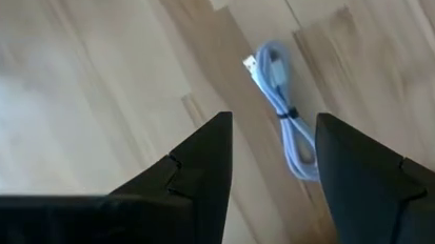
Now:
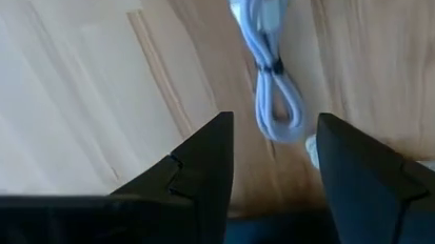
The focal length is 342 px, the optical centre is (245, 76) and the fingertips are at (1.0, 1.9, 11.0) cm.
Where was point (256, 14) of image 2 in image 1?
[268, 74]
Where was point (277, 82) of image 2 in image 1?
[295, 125]
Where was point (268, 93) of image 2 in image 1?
[291, 137]
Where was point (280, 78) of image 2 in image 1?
[297, 121]
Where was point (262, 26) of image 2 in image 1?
[275, 83]
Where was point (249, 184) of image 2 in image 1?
[293, 234]
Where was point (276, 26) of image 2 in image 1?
[284, 80]
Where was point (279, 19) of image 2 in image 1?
[285, 75]
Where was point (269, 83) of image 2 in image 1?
[290, 128]
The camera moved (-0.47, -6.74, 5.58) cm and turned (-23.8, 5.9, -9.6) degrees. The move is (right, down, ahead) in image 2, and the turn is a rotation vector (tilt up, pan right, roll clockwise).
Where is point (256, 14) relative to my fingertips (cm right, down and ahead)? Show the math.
Match in image 1: (268, 74)
Lens distortion: small
With the camera's turn undone = (268, 74) rotated by (23.8, -5.9, 9.6) degrees = (246, -75)
Disparity in y = -75 - 14 = -89 px
Pixels from centre = -75 - 76 = -151 px
Depth = (focal length · move down - pixels from centre · move ahead) / disparity = (342 · (-6.74) - (-151) · 5.58) / (-89) = (-2305.08 - (-842.58)) / (-89) = -1462.5 / (-89) = 16.4 cm
Right of the camera = (x - centre x) · depth / focal length = (256 - 245) · 16.4 / 342 = 0.5 cm
Down from the camera = (y - centre y) · depth / focal length = (14 - 76) · 16.4 / 342 = -3.0 cm
From the fingertips = (right, down, depth) - fingertips = (0.5, -3.0, 16.4) - (1.0, 1.9, 11.0) = (-0.5, -4.9, 5.4) cm
Between the fingers? no
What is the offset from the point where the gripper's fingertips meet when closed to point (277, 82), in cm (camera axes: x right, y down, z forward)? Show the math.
Match in image 1: (295, 125)
Lens distortion: small
With the camera's turn undone = (295, 125) rotated by (23.8, -5.9, 9.6) degrees = (263, -14)
Disparity in y = -14 - 82 = -96 px
Pixels from centre = -14 - 76 = -90 px
Depth = (focal length · move down - pixels from centre · move ahead) / disparity = (342 · (-6.74) - (-90) · 5.58) / (-96) = (-2305.08 - (-502.2)) / (-96) = -1802.88 / (-96) = 18.8 cm
Right of the camera = (x - centre x) · depth / focal length = (277 - 245) · 18.8 / 342 = 1.8 cm
Down from the camera = (y - centre y) · depth / focal length = (82 - 76) · 18.8 / 342 = 0.3 cm
From the fingertips = (right, down, depth) - fingertips = (1.8, 0.3, 18.8) - (1.0, 1.9, 11.0) = (0.8, -1.6, 7.8) cm
Between the fingers? no
